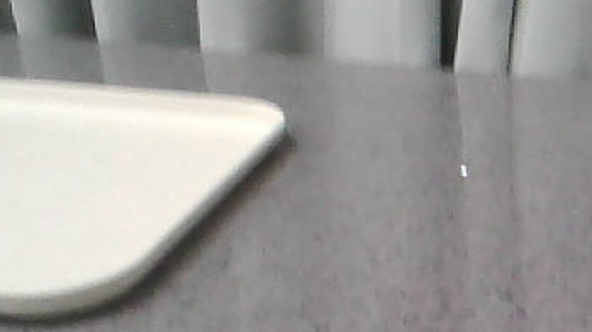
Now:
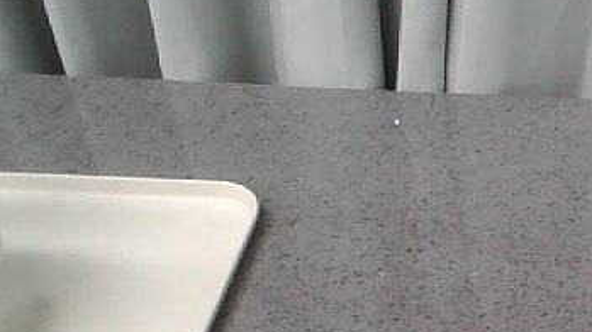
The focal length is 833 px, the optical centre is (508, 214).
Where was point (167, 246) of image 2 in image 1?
[170, 155]
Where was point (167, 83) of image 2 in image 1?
[203, 48]
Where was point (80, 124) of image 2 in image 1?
[100, 71]
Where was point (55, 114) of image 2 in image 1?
[75, 63]
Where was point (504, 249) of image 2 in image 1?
[578, 184]
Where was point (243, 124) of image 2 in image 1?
[280, 81]
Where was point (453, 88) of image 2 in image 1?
[517, 70]
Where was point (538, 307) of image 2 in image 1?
out of view
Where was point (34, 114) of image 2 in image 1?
[53, 62]
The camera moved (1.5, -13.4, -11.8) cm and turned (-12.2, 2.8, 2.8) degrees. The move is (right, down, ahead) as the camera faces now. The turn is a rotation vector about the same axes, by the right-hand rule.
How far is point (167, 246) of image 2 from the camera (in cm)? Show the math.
Same point in image 1: (170, 155)
Lens distortion: small
With the camera's turn undone = (170, 155) rotated by (12.2, -2.8, -2.8) degrees = (101, -13)
Disparity in y = -13 - 246 = -259 px
Pixels from centre = -13 - 214 = -227 px
Depth = (focal length × move down - pixels from centre × move ahead) / disparity = (833 × (-13.4) - (-227) × (-11.8)) / (-259) = (-11162.2 - 2678.6) / (-259) = -13840.8 / (-259) = 53.4 cm
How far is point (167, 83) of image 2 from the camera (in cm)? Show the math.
Same point in image 1: (203, 48)
Lens distortion: small
With the camera's turn undone = (203, 48) rotated by (12.2, -2.8, -2.8) degrees = (120, -135)
Disparity in y = -135 - 83 = -218 px
Pixels from centre = -135 - 214 = -349 px
Depth = (focal length × move down - pixels from centre × move ahead) / disparity = (833 × (-13.4) - (-349) × (-11.8)) / (-218) = (-11162.2 - 4118.2) / (-218) = -15280.4 / (-218) = 70.1 cm
